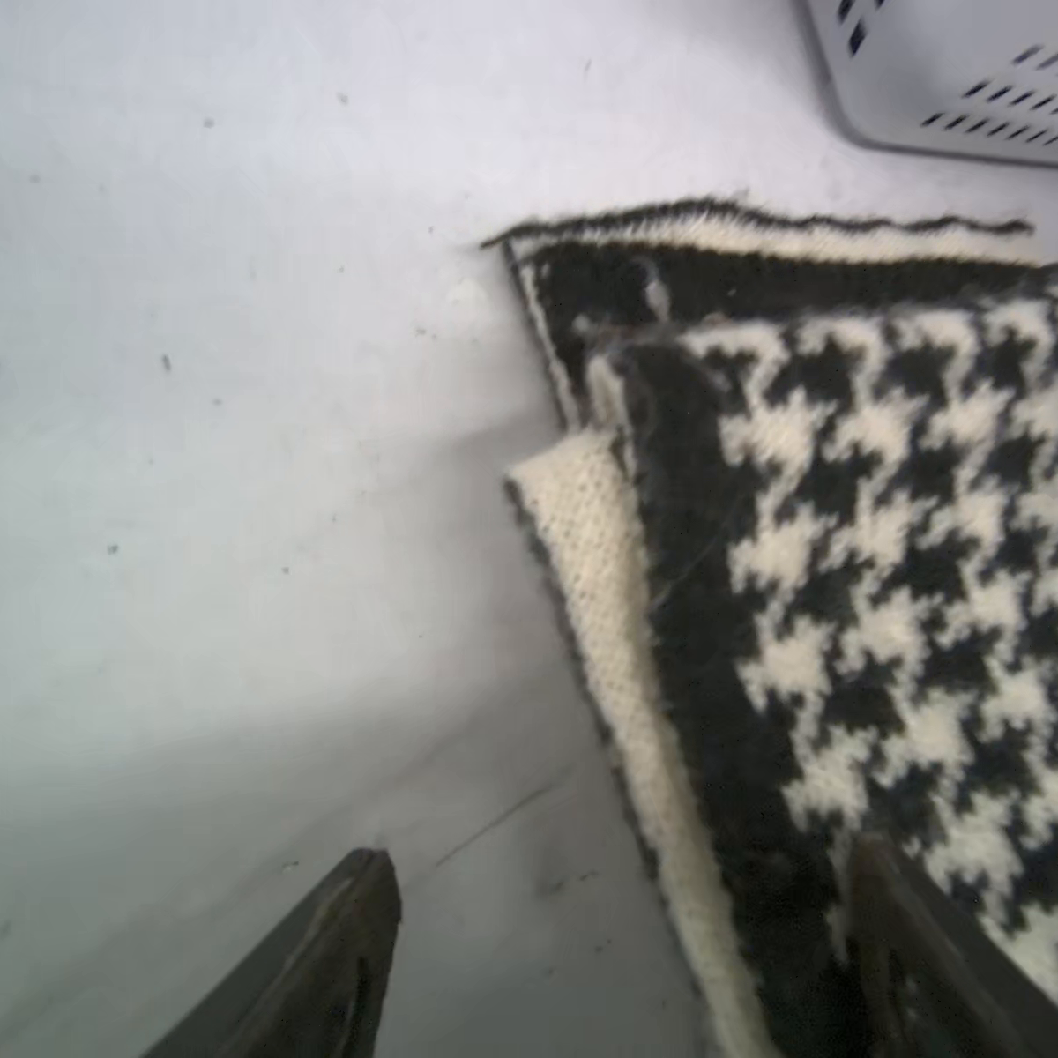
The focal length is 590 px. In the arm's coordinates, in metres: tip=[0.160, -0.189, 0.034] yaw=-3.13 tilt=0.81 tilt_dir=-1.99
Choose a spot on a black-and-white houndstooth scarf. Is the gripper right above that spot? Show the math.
Black-and-white houndstooth scarf: pixel (944, 494)
Going straight down, the gripper lands at: (546, 832)
Gap right in the image ≈ 0.072 m
Gap up in the image ≈ 0.061 m
Image right, in the arm's axes = (cos(yaw), sin(yaw)) = (cos(-3.13), sin(-3.13)) = (-1.000, -0.012)
Image up, in the arm's axes = (-sin(yaw), cos(yaw)) = (0.012, -1.000)
Move = gap right × image right + gap up × image up = 0.072 × (-1.000, -0.012) + 0.061 × (0.012, -1.000) = (-0.071, -0.062) m
Goal = tip + move = (0.160, -0.189) + (-0.071, -0.062) = (0.089, -0.251) m
Length of the move = √((-0.071)² + (-0.062)²) = 0.094 m
Lined up (within 0.02 m)? 0.094 ≥ 0.02, so no
